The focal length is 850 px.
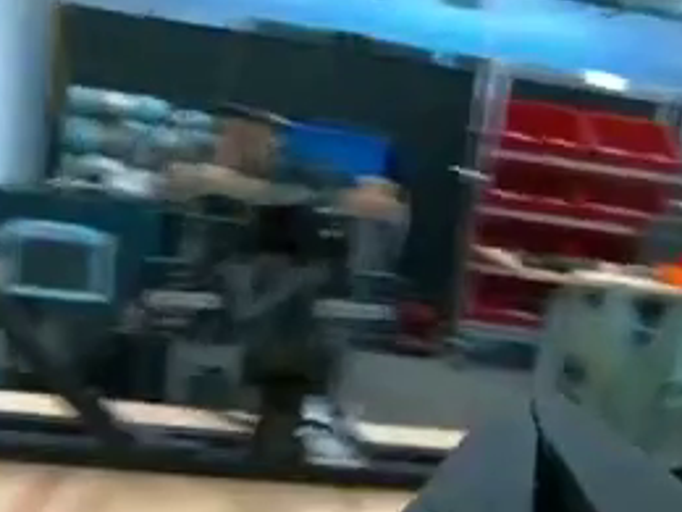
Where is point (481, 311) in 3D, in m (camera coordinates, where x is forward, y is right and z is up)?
(4.073, 0.691, -0.267)

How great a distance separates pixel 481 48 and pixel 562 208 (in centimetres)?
110.6

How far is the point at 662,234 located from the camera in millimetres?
3647

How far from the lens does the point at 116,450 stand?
0.758 metres

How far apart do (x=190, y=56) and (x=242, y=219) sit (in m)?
3.337

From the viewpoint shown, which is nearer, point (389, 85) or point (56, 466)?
point (56, 466)

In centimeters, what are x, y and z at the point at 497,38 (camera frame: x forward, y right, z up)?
(443.3, 83.2, 114.6)

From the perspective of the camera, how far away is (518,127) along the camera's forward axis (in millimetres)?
3827

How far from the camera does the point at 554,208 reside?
12.495 feet

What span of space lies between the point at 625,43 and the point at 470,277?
1.572 m

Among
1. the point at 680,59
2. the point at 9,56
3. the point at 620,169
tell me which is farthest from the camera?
the point at 680,59

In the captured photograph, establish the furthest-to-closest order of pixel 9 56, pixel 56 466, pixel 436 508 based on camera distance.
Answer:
1. pixel 9 56
2. pixel 56 466
3. pixel 436 508

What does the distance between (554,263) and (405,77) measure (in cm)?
111.8

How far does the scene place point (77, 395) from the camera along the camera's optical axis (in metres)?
0.753

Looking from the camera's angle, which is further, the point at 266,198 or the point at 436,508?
the point at 266,198

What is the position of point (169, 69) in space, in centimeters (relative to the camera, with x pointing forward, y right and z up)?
(382.6, -73.0, 80.9)

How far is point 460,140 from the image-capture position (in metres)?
3.858

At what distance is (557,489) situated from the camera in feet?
0.268

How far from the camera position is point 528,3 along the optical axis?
4433mm

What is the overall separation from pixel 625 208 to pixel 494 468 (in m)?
3.954

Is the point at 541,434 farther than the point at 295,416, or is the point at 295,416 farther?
the point at 295,416

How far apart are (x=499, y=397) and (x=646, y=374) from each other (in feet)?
10.778

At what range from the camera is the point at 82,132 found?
2.715m
